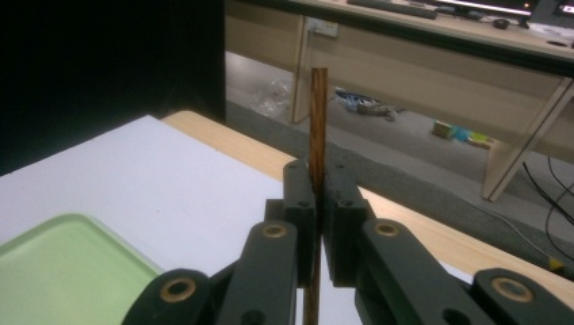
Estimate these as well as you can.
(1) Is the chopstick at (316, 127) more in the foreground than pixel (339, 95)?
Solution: Yes.
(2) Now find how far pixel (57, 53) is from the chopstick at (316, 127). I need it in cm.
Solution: About 85.6 cm.
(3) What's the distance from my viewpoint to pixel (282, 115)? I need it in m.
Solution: About 2.046 m.
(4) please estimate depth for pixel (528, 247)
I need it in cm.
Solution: About 129.2 cm.
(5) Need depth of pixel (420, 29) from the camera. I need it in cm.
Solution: About 124.5 cm.
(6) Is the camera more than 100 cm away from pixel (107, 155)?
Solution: No.
